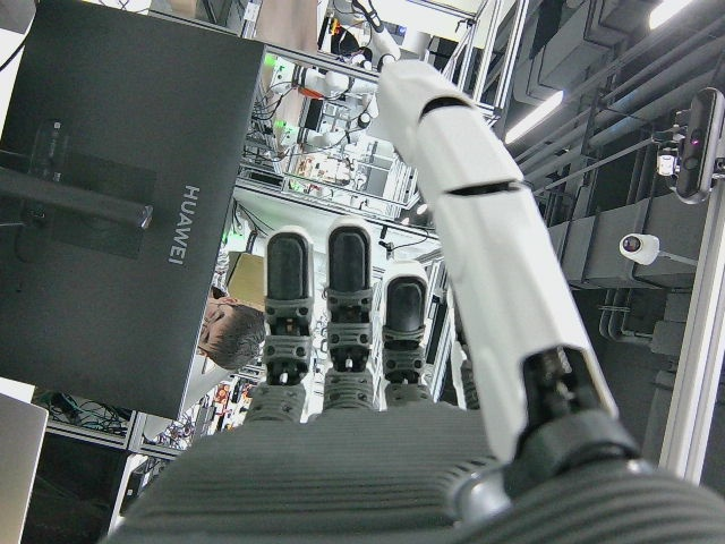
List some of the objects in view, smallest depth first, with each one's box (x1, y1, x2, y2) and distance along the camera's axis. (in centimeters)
black camera: [675, 87, 725, 204]; 52.8 cm
black monitor: [0, 0, 264, 418]; 69.4 cm
silver panel: [0, 394, 48, 544]; 73.9 cm

